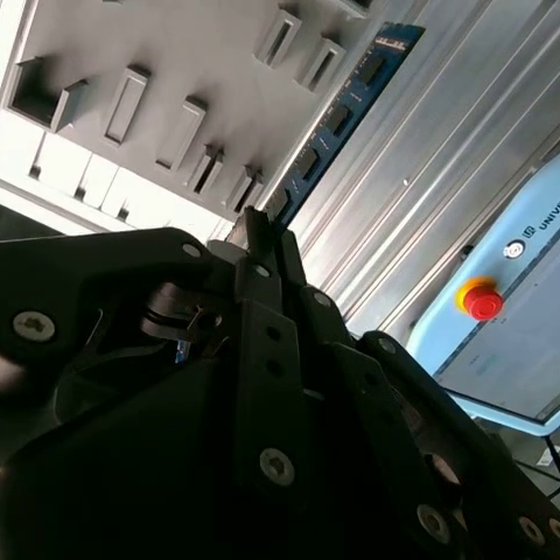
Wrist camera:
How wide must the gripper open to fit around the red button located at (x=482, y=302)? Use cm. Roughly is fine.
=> 3
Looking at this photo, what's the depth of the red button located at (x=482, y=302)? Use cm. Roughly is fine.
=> 38
